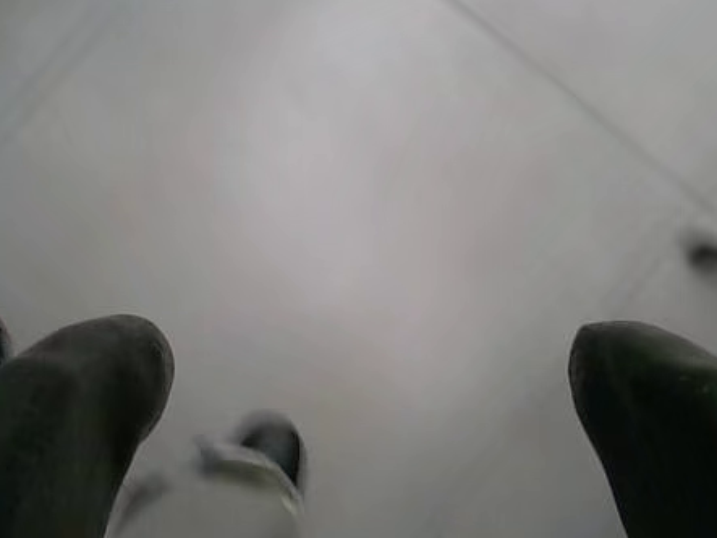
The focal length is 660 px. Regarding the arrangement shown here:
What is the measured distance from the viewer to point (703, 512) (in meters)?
0.071

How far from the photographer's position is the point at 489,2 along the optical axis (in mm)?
621

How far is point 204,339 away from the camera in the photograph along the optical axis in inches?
24.21

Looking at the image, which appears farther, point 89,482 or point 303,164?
point 303,164

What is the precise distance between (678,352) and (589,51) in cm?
60.5

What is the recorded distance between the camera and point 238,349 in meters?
0.614

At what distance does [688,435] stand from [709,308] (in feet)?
2.023

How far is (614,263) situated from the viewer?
0.621m

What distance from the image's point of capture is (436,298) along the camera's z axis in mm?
616

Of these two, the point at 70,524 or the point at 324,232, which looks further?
the point at 324,232

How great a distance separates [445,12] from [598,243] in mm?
259

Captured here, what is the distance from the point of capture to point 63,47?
621 millimetres

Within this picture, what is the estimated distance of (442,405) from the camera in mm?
613

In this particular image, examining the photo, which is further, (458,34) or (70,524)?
(458,34)

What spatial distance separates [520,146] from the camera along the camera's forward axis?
622 millimetres

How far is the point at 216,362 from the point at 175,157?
19.8cm

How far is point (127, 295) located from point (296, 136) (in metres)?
0.223

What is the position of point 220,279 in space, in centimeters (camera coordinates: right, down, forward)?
(-13.1, 1.0, 61.7)

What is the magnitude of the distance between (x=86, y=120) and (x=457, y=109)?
0.354 metres

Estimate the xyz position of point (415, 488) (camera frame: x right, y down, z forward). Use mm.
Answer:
(51, 202, 608)

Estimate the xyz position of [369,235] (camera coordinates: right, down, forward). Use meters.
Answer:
(0.010, -0.031, 0.617)
